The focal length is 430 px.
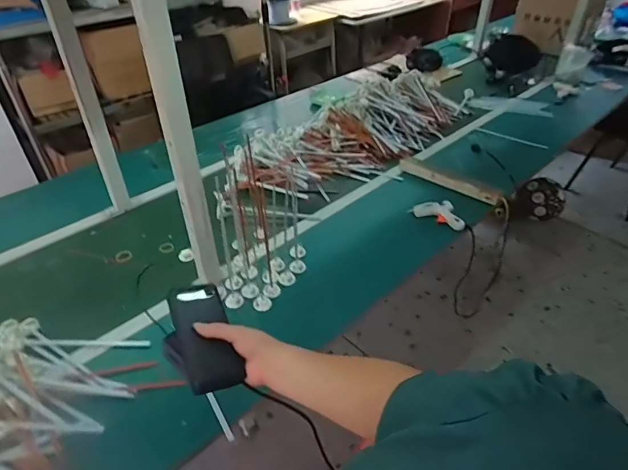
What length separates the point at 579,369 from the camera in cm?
158.1

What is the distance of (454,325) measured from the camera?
1.740 metres

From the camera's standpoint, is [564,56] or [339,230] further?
[564,56]

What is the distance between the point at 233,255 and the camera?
1.030 m

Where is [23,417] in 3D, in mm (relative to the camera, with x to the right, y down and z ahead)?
(-490, 308, 733)

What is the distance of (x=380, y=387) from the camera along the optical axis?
52.1 cm

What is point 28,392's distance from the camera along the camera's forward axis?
769mm

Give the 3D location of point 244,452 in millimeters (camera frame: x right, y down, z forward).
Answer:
(-219, 685, 1364)

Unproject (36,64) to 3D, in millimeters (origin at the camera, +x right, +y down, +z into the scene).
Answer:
(-1408, -870, 2206)

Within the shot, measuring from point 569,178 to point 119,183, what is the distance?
2.414m

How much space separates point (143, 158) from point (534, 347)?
1.599m

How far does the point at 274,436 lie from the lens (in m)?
1.381

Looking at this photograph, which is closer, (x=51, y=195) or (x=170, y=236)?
(x=170, y=236)

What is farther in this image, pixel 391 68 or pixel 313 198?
pixel 391 68

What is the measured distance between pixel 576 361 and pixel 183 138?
155.9 cm

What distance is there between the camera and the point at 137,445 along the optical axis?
2.381 feet

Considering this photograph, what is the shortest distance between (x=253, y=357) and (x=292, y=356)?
0.182 feet

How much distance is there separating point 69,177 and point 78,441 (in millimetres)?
1085

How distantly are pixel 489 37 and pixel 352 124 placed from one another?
3.369ft

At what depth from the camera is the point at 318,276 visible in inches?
60.17

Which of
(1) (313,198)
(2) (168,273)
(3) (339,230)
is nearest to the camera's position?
(2) (168,273)

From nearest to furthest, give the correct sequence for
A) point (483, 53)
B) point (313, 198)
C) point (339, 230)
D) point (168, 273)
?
point (168, 273), point (313, 198), point (339, 230), point (483, 53)

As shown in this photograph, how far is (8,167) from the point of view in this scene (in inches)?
81.93
